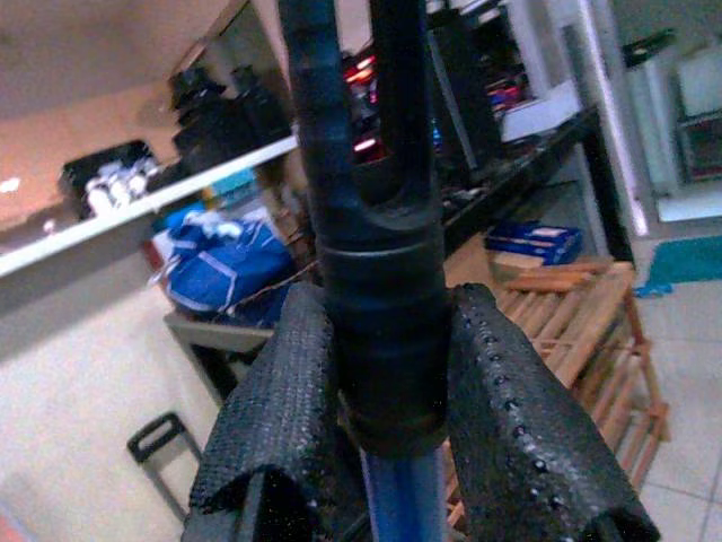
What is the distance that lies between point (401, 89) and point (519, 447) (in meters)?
0.056

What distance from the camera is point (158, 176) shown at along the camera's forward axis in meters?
1.291

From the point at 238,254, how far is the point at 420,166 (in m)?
1.030

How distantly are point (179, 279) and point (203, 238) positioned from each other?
0.113m

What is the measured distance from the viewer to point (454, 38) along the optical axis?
3.384ft

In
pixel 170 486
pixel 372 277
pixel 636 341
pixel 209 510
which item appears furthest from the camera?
pixel 170 486

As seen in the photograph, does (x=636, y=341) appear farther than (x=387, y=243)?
Yes

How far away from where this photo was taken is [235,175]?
124.1cm

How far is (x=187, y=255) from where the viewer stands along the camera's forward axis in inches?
43.88

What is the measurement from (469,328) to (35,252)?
1164 millimetres

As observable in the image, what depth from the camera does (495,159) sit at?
111.4cm

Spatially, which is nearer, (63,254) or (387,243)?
(387,243)

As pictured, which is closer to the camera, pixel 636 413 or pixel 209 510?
pixel 209 510

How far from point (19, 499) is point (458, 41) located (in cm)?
150.0

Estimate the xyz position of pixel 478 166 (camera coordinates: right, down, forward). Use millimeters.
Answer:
(273, -229, 1072)

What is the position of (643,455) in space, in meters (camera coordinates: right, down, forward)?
(0.631, 0.430, 1.019)

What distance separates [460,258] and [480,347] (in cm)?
100.9

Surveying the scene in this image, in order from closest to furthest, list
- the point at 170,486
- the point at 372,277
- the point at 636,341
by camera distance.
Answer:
the point at 372,277 → the point at 636,341 → the point at 170,486

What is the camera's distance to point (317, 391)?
6.6 cm

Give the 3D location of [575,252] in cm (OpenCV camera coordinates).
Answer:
(56.1, -3.1, 119.7)

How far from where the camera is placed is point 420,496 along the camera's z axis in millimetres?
104

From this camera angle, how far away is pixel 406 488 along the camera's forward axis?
10.2cm

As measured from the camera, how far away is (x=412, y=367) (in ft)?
0.285
